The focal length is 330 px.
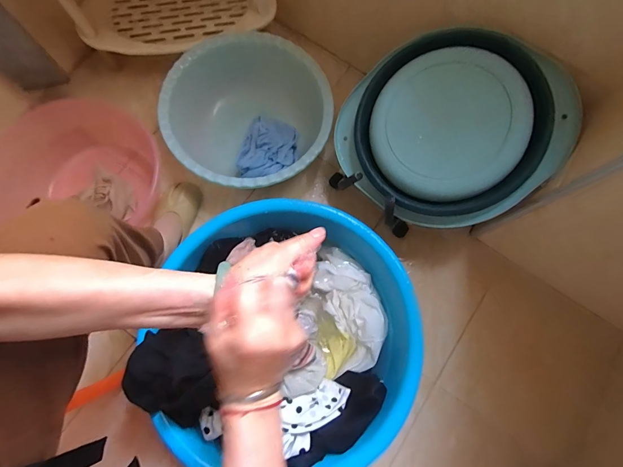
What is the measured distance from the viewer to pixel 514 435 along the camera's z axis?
2.289 ft

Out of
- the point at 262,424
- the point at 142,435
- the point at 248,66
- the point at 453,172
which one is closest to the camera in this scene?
the point at 262,424

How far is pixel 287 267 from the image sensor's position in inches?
12.87

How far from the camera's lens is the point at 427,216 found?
0.642m

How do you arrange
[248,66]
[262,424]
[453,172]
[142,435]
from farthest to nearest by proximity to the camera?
[248,66] > [142,435] > [453,172] > [262,424]

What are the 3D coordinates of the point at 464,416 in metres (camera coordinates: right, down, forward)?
(0.325, 0.389, 0.711)

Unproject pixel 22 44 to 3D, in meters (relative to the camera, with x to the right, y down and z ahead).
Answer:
(-0.586, -0.383, 0.679)

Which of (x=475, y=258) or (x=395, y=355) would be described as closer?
(x=395, y=355)

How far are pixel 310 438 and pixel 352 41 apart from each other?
914 mm

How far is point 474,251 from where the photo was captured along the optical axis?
0.804 meters

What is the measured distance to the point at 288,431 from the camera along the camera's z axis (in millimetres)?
548

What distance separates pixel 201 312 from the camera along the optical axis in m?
0.309

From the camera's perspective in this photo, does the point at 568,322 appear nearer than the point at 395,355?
No

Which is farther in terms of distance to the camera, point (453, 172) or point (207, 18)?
point (207, 18)

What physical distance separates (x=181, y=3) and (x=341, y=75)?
0.444m

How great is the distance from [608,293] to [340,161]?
0.610 m

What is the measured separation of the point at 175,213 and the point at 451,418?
0.751 m

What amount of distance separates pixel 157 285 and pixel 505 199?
22.64 inches

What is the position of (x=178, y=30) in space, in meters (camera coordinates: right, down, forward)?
(-0.330, -0.503, 0.827)

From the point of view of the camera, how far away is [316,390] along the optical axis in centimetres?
60.9

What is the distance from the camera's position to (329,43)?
0.914 m

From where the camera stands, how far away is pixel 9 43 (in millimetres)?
666

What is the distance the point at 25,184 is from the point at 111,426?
600mm
